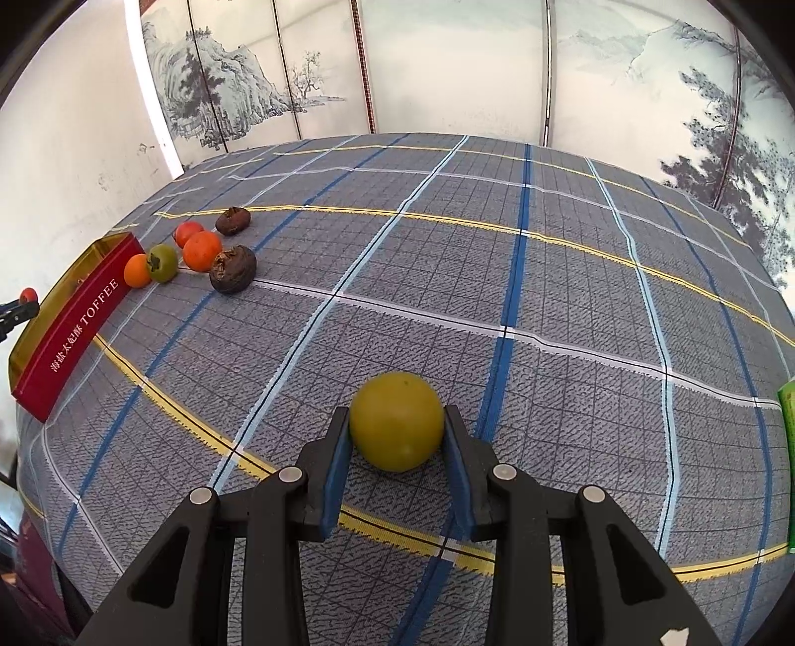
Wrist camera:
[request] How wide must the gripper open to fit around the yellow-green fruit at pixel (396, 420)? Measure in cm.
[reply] Approx. 3.2 cm
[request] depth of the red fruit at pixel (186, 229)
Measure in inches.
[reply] Approx. 10.0 in
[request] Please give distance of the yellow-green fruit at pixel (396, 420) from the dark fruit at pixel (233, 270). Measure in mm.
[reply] Approx. 170 mm
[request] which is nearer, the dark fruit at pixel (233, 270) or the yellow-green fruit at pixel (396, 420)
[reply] The yellow-green fruit
